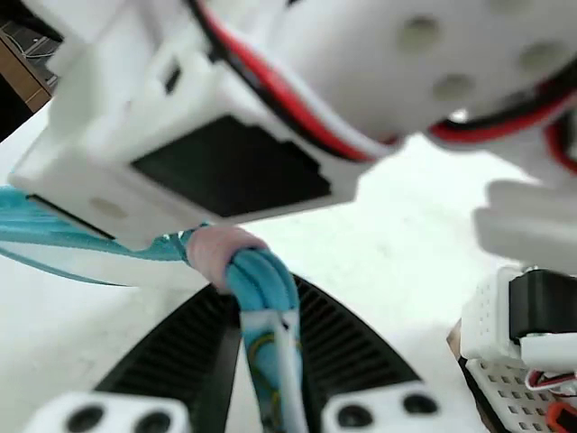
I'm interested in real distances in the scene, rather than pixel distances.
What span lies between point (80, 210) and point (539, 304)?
0.652 feet

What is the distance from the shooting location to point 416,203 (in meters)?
0.375

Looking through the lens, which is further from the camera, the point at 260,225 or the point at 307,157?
the point at 260,225

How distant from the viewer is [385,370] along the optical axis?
0.275ft

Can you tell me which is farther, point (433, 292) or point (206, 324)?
point (433, 292)

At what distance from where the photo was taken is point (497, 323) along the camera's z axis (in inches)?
8.41

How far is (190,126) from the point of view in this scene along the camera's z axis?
2.78 inches

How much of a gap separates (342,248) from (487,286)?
0.141m

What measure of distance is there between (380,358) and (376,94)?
0.055 meters

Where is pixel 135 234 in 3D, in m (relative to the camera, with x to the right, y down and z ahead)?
(-0.040, 0.007, 0.114)

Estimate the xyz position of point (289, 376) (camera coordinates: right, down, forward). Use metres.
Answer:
(0.002, 0.037, 0.093)

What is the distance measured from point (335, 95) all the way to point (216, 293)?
72 millimetres

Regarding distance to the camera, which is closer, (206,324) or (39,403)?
(206,324)

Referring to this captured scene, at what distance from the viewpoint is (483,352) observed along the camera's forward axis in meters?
0.228

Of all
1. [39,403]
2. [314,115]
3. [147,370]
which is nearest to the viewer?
[314,115]

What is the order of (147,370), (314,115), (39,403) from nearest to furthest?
(314,115) < (147,370) < (39,403)

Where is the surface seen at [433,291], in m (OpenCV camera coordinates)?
(0.127, 0.066, 0.338)

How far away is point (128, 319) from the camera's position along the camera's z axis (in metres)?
0.346

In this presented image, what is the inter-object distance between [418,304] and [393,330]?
0.031m

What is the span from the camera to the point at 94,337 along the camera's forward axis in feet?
1.122

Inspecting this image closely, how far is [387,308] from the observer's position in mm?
336

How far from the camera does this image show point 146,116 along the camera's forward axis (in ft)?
0.257

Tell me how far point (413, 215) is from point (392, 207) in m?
0.019
